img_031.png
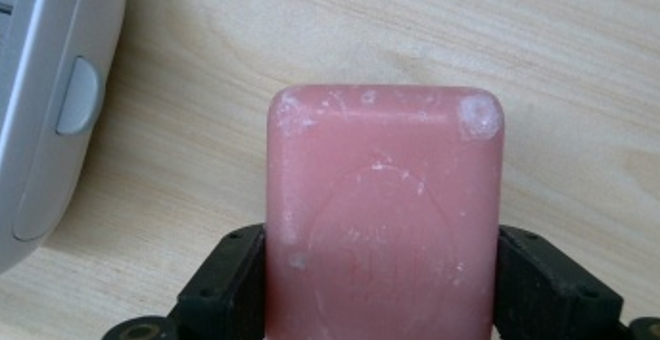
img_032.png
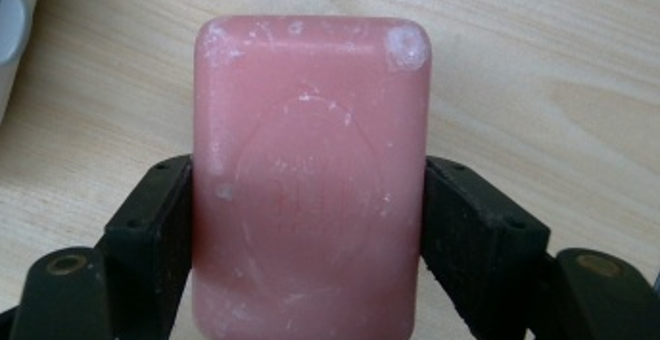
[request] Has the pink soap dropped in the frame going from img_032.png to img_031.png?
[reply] yes
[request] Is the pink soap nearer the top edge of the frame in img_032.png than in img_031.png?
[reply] yes
